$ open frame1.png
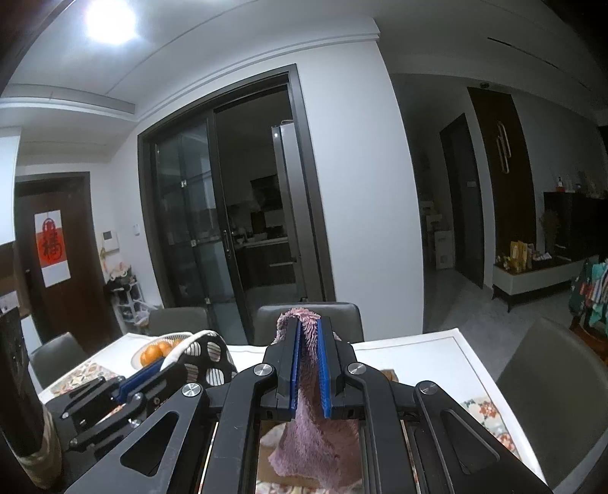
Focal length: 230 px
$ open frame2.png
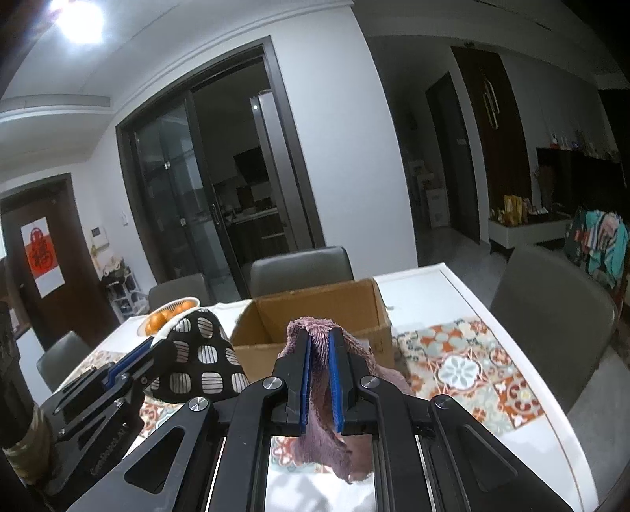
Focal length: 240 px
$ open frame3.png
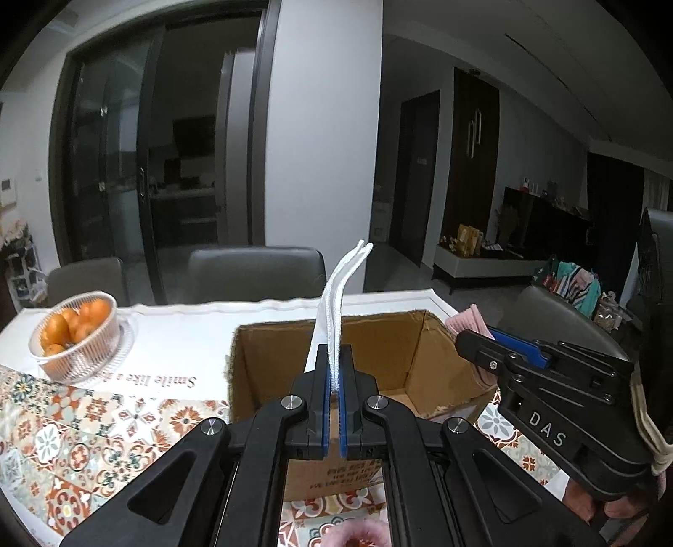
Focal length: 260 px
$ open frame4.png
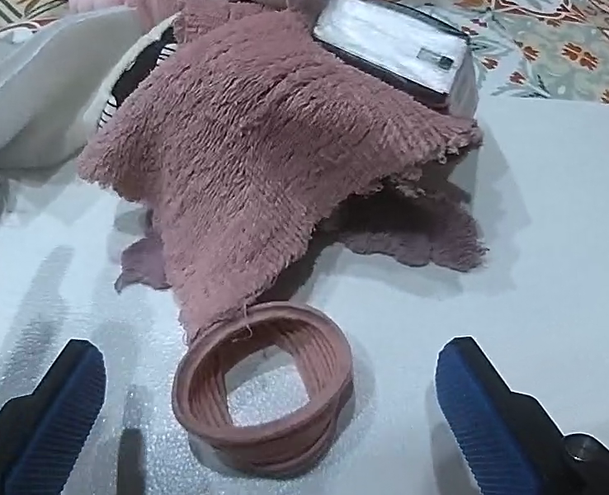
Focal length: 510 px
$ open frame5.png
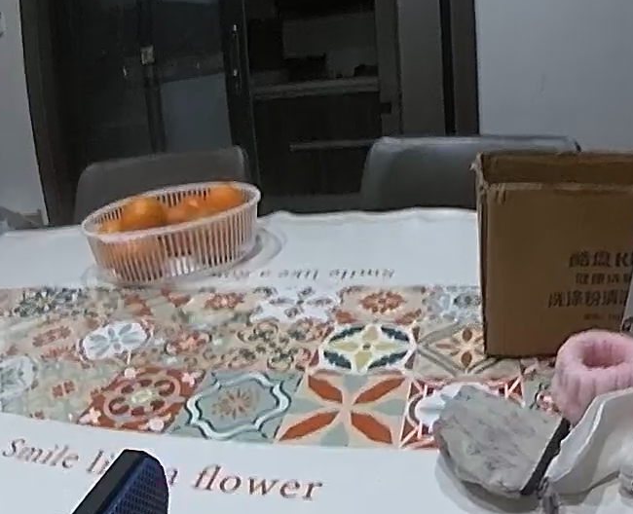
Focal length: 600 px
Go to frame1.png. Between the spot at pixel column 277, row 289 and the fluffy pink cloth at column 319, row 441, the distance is three hundred thirty-five centimetres.
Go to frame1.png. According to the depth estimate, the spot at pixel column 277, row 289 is three hundred forty-three centimetres from the camera.
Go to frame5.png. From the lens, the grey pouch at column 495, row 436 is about thirty-four centimetres away.
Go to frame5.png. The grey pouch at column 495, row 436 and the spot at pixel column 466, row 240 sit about forty-six centimetres from each other.
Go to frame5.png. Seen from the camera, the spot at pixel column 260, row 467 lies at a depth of thirty-nine centimetres.
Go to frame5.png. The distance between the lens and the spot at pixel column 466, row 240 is seventy-eight centimetres.
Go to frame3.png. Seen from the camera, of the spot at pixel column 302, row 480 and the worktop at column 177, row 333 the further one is the worktop at column 177, row 333.
